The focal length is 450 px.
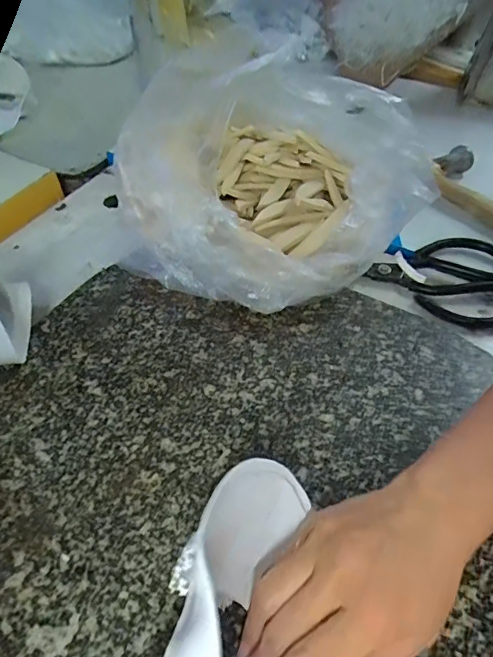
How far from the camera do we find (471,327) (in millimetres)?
379

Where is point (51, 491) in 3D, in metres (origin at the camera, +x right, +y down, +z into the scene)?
(-0.120, 0.100, 0.277)

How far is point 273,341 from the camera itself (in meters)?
0.35

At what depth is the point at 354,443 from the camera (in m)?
0.30

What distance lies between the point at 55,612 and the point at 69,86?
33.47 inches

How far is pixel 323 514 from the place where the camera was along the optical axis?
23.3 centimetres

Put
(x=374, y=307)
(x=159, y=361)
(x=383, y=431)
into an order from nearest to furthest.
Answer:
(x=383, y=431)
(x=159, y=361)
(x=374, y=307)

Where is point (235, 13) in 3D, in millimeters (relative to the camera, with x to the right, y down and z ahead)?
(-20, -573, 818)

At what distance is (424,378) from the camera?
0.33 meters

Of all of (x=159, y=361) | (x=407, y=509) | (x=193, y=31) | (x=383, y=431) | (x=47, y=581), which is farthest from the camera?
(x=193, y=31)

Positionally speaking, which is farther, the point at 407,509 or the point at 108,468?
the point at 108,468

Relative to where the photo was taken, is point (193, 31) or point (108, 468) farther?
point (193, 31)

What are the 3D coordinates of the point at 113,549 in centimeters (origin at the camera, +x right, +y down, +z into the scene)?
(-7.6, 12.6, 25.6)

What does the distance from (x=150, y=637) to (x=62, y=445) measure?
12.7 centimetres

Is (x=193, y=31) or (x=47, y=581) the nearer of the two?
(x=47, y=581)

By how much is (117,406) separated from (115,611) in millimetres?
124

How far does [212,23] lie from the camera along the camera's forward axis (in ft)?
1.64

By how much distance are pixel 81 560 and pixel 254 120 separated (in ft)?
1.23

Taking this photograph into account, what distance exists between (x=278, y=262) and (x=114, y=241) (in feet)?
0.67

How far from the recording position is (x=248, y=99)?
1.311 feet

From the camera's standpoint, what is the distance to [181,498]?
0.27 metres

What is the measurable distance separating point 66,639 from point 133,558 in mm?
47

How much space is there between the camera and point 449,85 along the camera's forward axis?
65.0 centimetres
